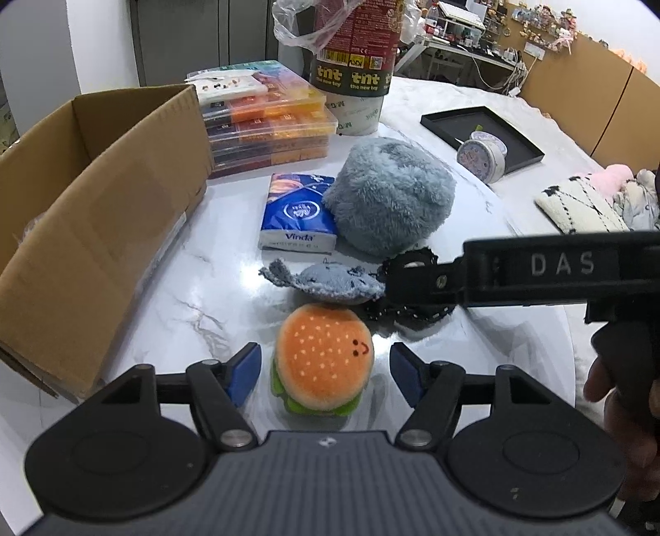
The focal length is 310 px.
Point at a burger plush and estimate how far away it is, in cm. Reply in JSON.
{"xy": [324, 363], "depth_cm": 12.9}
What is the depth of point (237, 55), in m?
1.31
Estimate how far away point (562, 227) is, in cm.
69.2
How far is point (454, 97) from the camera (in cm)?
119.9
